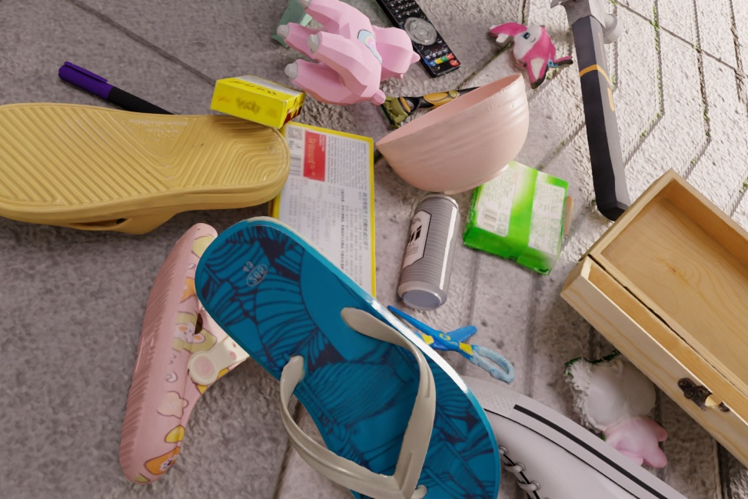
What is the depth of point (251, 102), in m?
0.62
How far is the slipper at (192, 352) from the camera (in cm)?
52.0
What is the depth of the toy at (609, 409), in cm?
61.7
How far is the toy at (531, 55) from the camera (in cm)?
84.4
